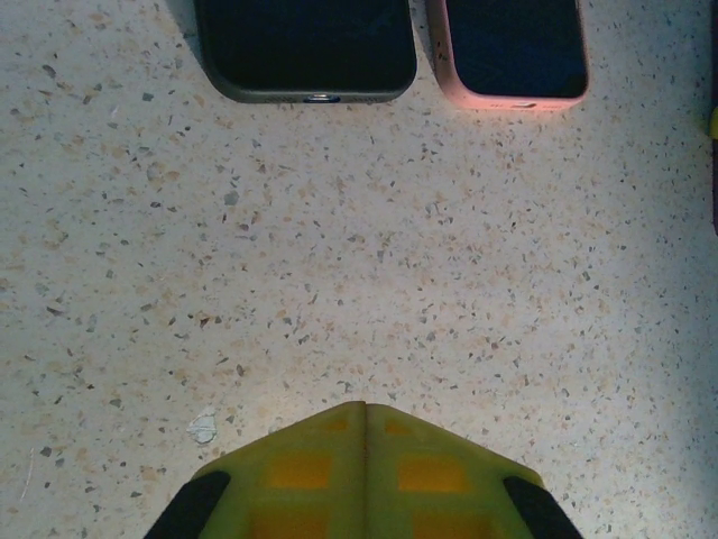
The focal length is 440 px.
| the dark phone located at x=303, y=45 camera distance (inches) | 5.6 |
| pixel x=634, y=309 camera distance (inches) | 8.0 |
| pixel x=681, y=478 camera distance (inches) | 8.1 |
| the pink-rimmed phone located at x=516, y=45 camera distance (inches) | 6.9 |
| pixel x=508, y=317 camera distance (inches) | 6.9 |
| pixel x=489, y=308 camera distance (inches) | 6.8 |
